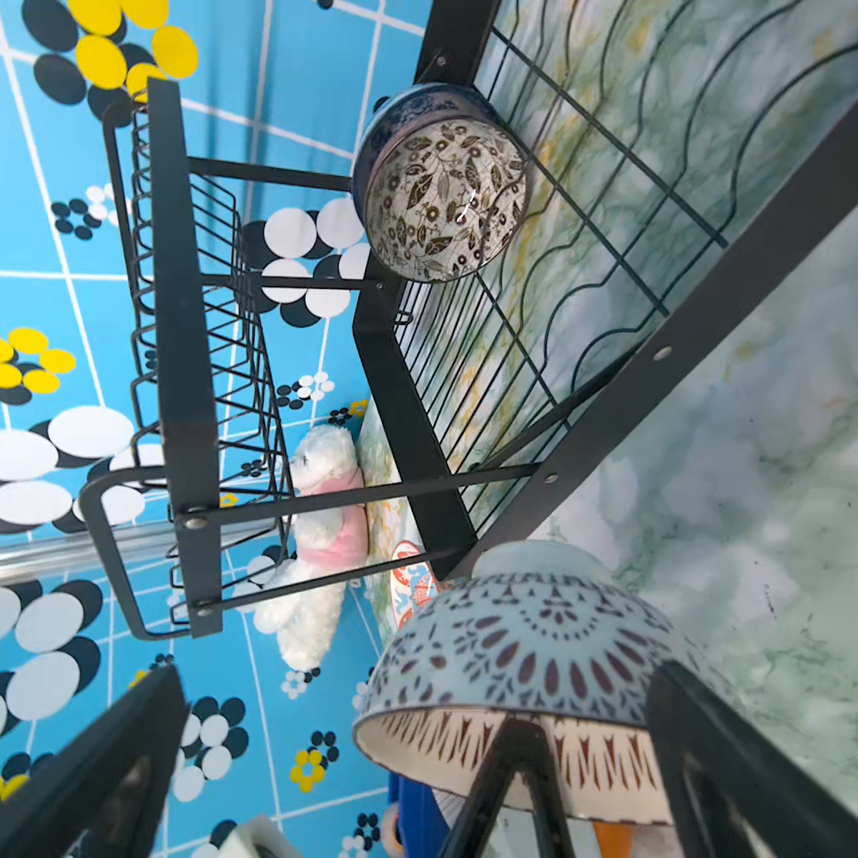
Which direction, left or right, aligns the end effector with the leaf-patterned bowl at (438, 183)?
Right

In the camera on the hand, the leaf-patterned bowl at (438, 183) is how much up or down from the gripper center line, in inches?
3.1 inches up

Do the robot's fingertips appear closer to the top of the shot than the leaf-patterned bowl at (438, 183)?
No

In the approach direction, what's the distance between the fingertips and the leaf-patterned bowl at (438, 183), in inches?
~11.3 inches

